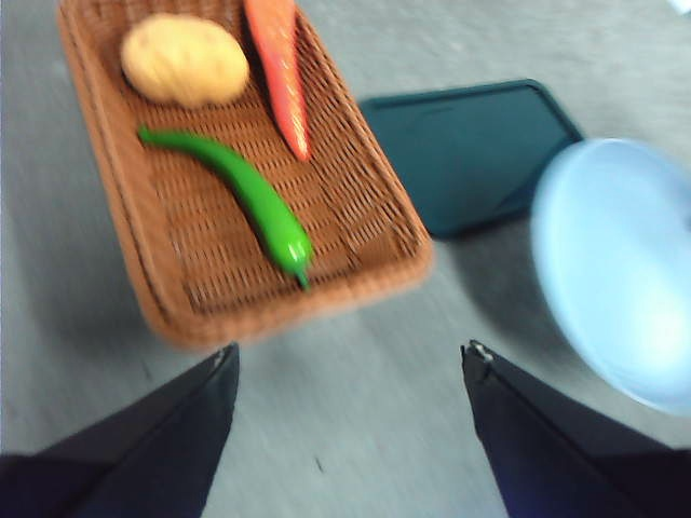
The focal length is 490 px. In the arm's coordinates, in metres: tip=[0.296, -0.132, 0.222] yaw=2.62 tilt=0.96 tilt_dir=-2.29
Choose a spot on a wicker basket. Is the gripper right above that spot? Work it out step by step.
Wicker basket: at (356, 189)
Going straight down, the gripper lands at: (259, 484)
Gap right in the image ≈ 0.048 m
Gap up in the image ≈ 0.208 m
Image right, in the arm's axes = (cos(yaw), sin(yaw)) = (cos(2.62), sin(2.62)) = (-0.867, 0.498)
Image up, in the arm's axes = (-sin(yaw), cos(yaw)) = (-0.498, -0.867)
Move = gap right × image right + gap up × image up = 0.048 × (-0.867, 0.498) + 0.208 × (-0.498, -0.867) = (-0.145, -0.156) m
Target = tip + move = (0.296, -0.132) + (-0.145, -0.156) = (0.151, -0.288) m
Distance to move = √((-0.145)² + (-0.156)²) = 0.213 m
Lined up (within 0.02 m)? 0.213 ≥ 0.02, so no
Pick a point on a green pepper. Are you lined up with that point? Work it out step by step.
Green pepper: at (253, 202)
Going straight down, the gripper lands at: (259, 484)
Gap right in the image ≈ -0.029 m
Gap up in the image ≈ 0.176 m
Image right, in the arm's axes = (cos(yaw), sin(yaw)) = (cos(2.62), sin(2.62)) = (-0.867, 0.498)
Image up, in the arm's axes = (-sin(yaw), cos(yaw)) = (-0.498, -0.867)
Move = gap right × image right + gap up × image up = -0.029 × (-0.867, 0.498) + 0.176 × (-0.498, -0.867) = (-0.063, -0.167) m
Target = tip + move = (0.296, -0.132) + (-0.063, -0.167) = (0.233, -0.299) m
Distance to move = √((-0.063)² + (-0.167)²) = 0.178 m
Lined up (within 0.02 m)? 0.178 ≥ 0.02, so no
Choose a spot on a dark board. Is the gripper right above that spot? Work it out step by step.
Dark board: at (469, 145)
Going straight down, the gripper lands at: (259, 484)
Gap right in the image ≈ 0.179 m
Gap up in the image ≈ 0.327 m
Image right, in the arm's axes = (cos(yaw), sin(yaw)) = (cos(2.62), sin(2.62)) = (-0.867, 0.498)
Image up, in the arm's axes = (-sin(yaw), cos(yaw)) = (-0.498, -0.867)
Move = gap right × image right + gap up × image up = 0.179 × (-0.867, 0.498) + 0.327 × (-0.498, -0.867) = (-0.318, -0.194) m
Target = tip + move = (0.296, -0.132) + (-0.318, -0.194) = (-0.022, -0.326) m
Distance to move = √((-0.318)² + (-0.194)²) = 0.373 m
Lined up (within 0.02 m)? 0.373 ≥ 0.02, so no
